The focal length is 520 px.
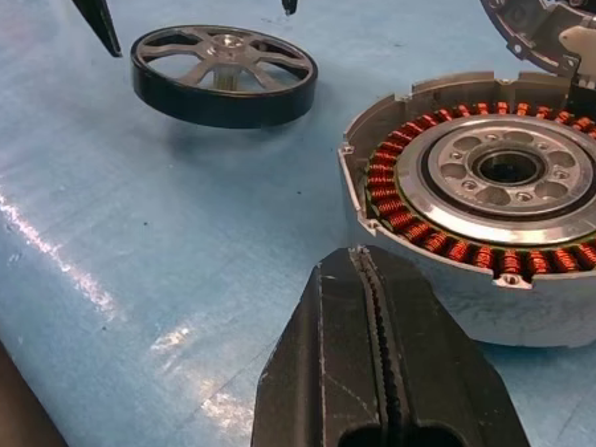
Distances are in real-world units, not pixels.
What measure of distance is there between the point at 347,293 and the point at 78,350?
11.8 centimetres

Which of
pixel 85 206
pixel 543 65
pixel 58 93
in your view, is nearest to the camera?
pixel 543 65

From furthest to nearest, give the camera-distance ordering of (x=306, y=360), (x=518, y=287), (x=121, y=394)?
(x=121, y=394), (x=518, y=287), (x=306, y=360)

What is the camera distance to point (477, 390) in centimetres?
6.5

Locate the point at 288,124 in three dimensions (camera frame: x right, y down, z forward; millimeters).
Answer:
(-5, -46, 241)

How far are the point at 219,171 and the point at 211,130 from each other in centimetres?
3.4

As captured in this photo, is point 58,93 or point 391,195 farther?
point 58,93

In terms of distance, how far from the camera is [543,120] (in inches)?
6.45

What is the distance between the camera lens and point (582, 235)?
12.8 cm

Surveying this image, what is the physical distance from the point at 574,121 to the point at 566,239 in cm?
5.9

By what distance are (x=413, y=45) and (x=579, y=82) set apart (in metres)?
0.133

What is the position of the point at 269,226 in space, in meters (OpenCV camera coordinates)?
(-0.010, 0.001, 0.192)

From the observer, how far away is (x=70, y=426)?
5.81 inches

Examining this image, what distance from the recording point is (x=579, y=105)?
0.545 feet

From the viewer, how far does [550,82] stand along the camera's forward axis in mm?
172

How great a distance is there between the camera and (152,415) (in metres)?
0.144

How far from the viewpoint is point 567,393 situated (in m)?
0.131

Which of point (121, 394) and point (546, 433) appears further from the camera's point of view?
point (121, 394)

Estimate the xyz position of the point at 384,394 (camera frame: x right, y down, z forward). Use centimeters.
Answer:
(1.0, 2.0, 6.4)

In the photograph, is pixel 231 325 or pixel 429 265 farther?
pixel 231 325

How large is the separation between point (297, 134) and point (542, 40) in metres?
0.106

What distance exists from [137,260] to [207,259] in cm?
2.7

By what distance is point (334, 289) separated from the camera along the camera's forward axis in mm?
80
